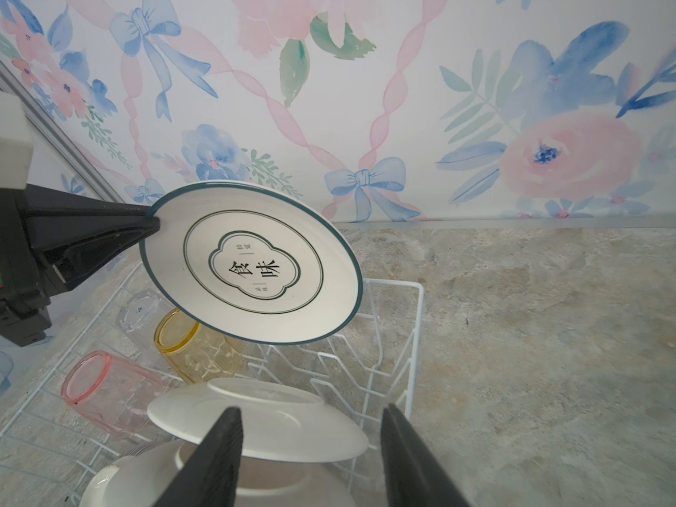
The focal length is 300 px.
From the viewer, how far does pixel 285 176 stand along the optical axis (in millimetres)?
563

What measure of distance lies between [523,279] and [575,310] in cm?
5.9

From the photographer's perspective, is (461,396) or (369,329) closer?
(461,396)

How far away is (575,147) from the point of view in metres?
0.409

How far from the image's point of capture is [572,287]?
382 millimetres

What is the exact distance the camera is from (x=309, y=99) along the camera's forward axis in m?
0.451

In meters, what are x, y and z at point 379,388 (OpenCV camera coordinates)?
(0.046, 0.150, 0.358)

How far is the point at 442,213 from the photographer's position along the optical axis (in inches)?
20.83

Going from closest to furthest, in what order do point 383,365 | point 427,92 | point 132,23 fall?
point 383,365
point 427,92
point 132,23

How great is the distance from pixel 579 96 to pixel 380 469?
445 mm

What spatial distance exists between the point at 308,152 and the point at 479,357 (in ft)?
1.257

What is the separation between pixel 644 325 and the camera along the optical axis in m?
0.338

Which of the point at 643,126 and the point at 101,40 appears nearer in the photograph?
the point at 643,126

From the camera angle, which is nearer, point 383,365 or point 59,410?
point 383,365

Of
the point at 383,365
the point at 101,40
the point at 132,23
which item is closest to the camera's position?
the point at 383,365

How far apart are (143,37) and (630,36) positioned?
62.1 cm

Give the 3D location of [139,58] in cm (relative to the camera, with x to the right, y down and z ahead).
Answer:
(-33.2, -30.6, 46.9)

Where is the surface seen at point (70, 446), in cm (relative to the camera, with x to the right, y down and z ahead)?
(-39.7, 27.0, 40.6)

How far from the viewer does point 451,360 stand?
35.9 centimetres

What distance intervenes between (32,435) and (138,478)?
1.405 ft

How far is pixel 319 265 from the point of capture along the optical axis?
0.244 m

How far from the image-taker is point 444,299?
41.4 centimetres

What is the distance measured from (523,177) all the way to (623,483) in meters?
0.335
